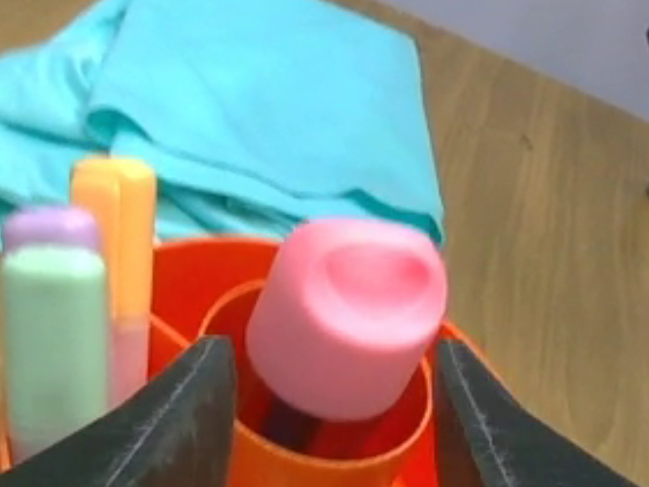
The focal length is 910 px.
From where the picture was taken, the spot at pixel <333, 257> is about 8.0 inches away.
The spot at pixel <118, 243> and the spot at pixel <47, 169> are 7.3 inches apart.
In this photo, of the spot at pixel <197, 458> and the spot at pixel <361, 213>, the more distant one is the spot at pixel <361, 213>.
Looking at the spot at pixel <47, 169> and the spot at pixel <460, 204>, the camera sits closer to the spot at pixel <47, 169>.
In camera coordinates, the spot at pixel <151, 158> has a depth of 16.9 inches.
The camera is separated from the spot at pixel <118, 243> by 9.4 inches.
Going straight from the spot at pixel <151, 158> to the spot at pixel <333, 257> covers 9.6 inches.
